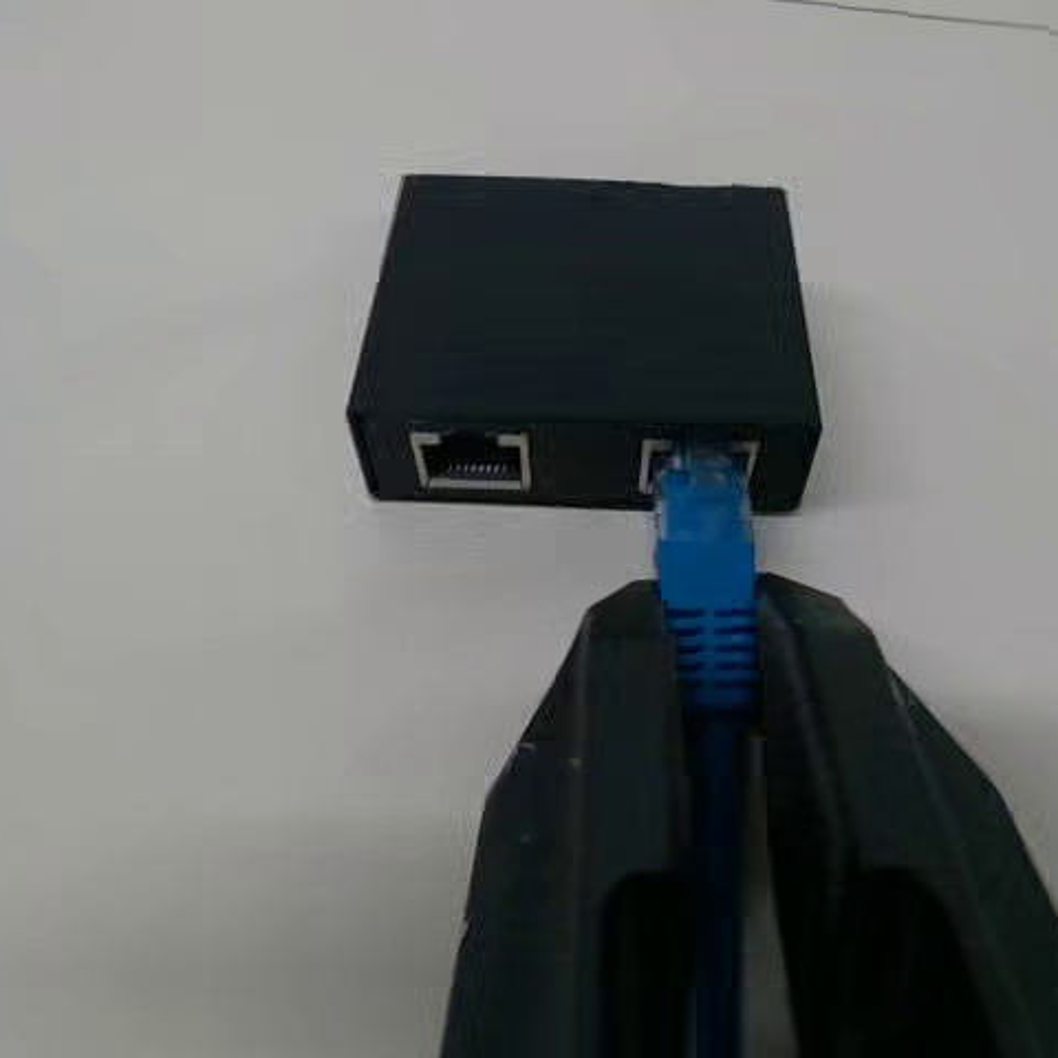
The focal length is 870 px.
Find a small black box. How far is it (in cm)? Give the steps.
Pixel: (569, 329)
Endpoints: (367, 336), (807, 350)
Apparent size = √((807 - 367)² + (350 - 336)²) = 440 px
True size ≈ 5.7 cm
Depth = focal length × true size / apparent size = 870 × 5.7 / 440 = 11.3 cm
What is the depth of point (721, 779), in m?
0.083
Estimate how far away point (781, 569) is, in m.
0.115
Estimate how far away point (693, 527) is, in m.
0.091
